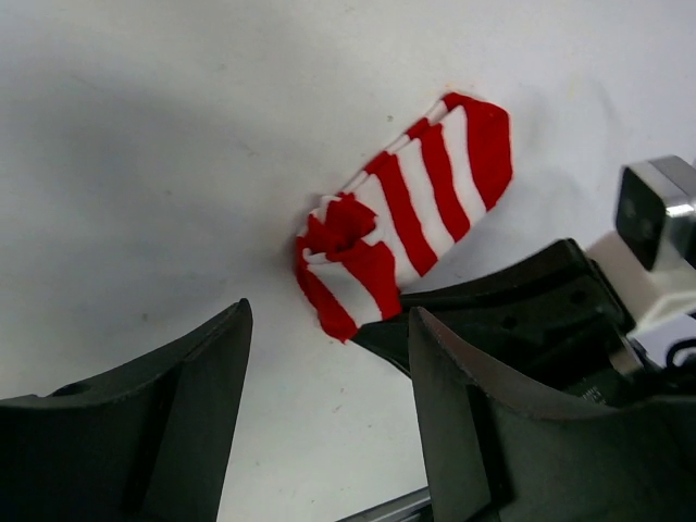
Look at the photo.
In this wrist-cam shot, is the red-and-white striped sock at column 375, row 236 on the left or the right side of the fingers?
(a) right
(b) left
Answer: (a)
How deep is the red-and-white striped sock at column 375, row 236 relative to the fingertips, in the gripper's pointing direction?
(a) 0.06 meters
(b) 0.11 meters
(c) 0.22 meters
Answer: (a)
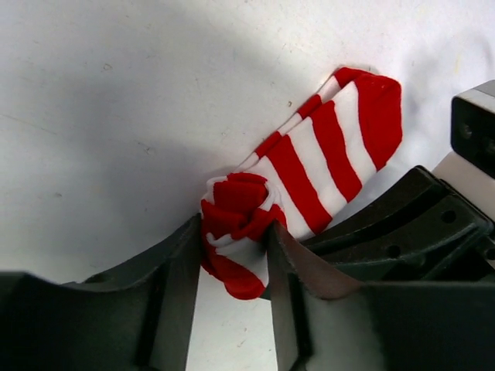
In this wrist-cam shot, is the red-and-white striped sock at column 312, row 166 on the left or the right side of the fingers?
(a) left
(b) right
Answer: (b)
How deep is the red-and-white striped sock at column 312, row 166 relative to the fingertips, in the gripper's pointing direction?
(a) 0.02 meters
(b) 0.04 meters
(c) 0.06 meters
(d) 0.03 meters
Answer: (b)
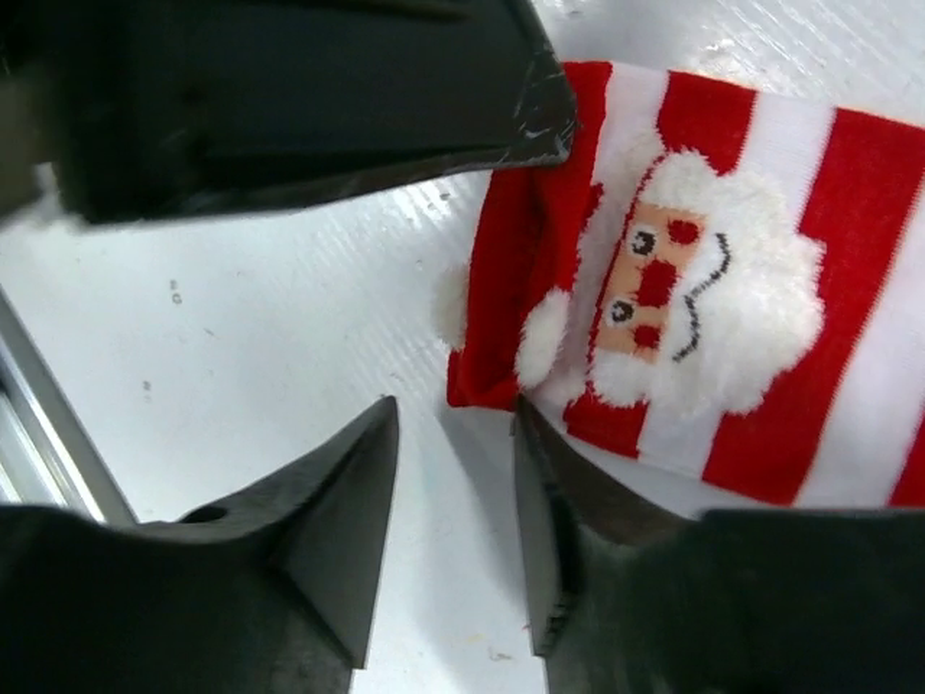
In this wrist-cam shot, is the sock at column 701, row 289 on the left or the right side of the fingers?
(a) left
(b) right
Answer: (b)
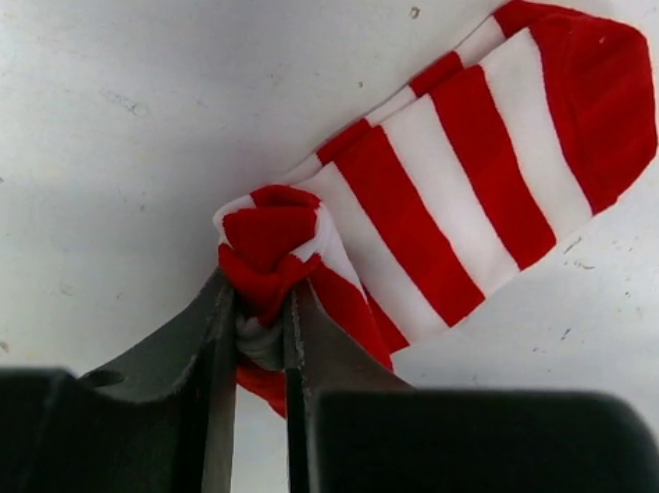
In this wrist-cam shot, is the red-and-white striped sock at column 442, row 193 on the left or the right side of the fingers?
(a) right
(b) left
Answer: (a)
